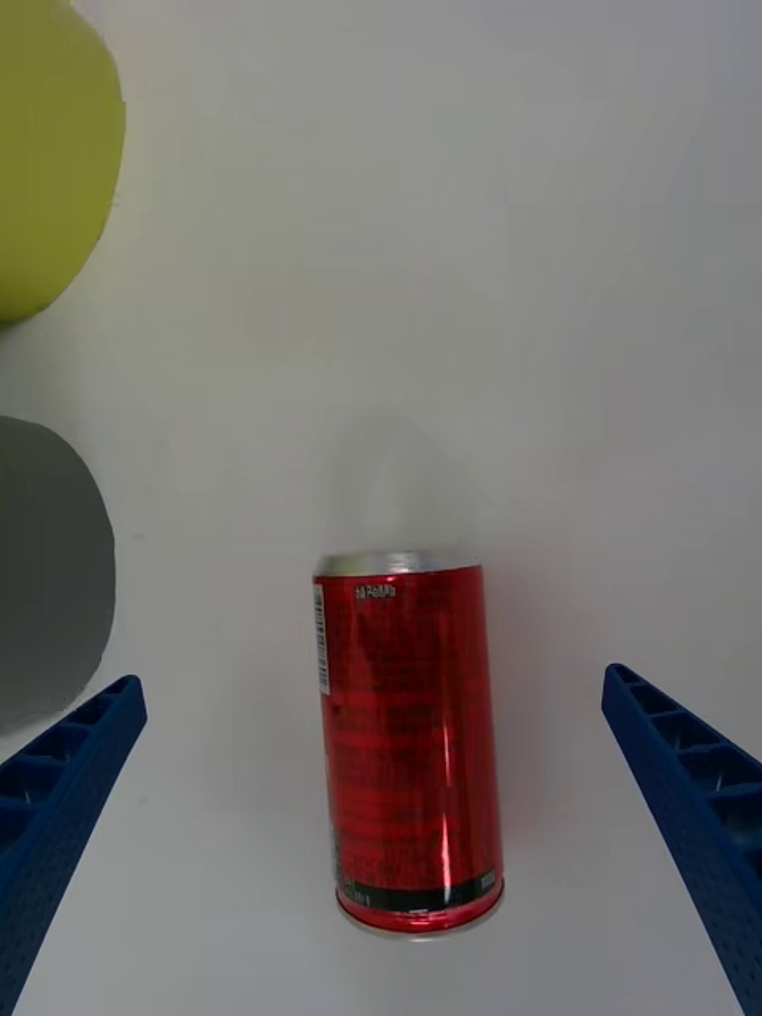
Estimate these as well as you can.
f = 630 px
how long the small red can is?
98 millimetres.
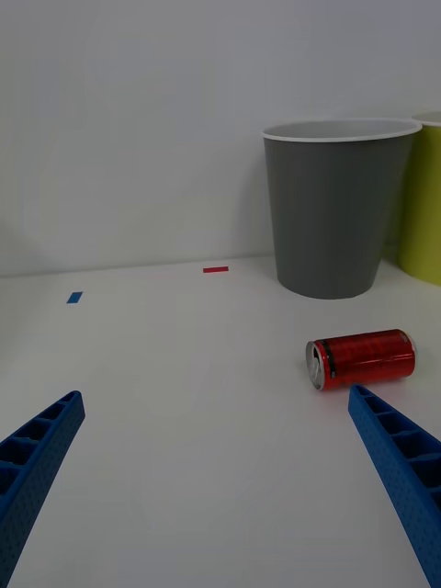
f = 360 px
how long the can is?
108 millimetres.
